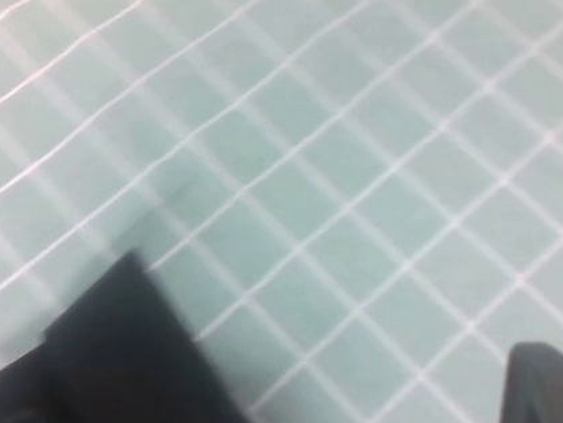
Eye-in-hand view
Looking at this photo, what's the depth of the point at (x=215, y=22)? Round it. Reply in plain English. Its depth is about 52 centimetres.
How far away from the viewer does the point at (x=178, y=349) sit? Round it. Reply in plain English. I'd say 43 centimetres.
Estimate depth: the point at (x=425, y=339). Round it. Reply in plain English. 44 centimetres.
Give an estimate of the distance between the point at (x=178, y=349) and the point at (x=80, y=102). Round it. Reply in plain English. Straight line: 16 centimetres.
